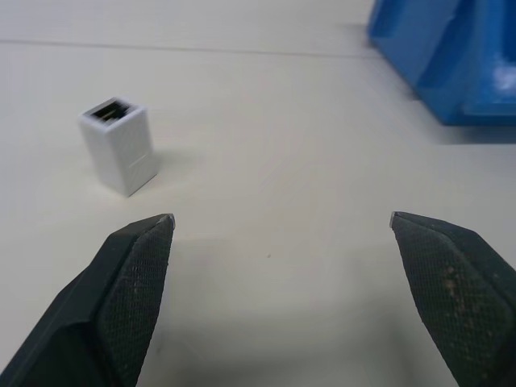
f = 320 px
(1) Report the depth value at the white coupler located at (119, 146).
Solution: 128 mm
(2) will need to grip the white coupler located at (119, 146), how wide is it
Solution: 27 mm
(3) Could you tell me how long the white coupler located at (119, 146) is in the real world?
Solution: 40 mm
